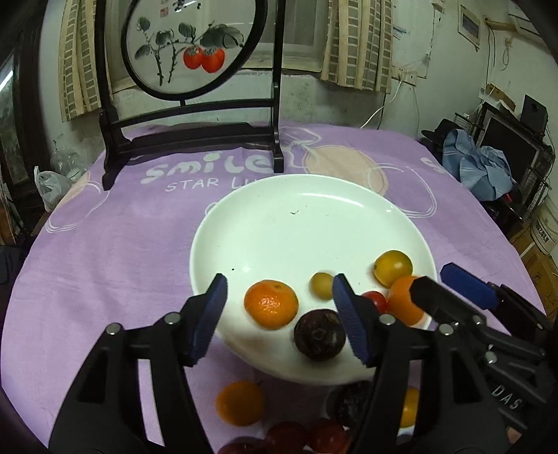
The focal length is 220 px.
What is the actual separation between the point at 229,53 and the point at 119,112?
0.943 metres

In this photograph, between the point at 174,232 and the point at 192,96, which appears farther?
the point at 192,96

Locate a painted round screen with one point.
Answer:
(192,45)

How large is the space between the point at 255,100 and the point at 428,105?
1211 mm

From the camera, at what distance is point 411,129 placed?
1024mm

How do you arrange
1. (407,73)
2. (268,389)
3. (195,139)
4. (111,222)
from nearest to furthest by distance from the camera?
(268,389) < (111,222) < (195,139) < (407,73)

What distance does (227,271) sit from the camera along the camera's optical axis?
0.207 meters

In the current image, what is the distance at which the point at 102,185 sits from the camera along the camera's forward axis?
314mm

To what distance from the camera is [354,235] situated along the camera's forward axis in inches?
10.13

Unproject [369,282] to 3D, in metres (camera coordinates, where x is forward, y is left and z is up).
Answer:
(0.208, -0.097, -0.064)

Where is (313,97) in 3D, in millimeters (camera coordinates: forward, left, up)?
(900, -164, 599)

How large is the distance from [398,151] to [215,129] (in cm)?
41.6

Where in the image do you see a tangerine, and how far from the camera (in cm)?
(271, 304), 15.1 cm

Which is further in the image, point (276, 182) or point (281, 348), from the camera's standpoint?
point (276, 182)

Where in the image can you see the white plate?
(314,196)

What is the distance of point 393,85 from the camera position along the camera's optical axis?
85.1cm

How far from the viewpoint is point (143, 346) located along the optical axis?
60 mm

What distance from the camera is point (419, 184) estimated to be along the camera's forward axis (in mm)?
346

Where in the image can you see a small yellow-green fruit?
(322, 285)

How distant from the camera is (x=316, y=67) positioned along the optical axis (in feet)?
2.603
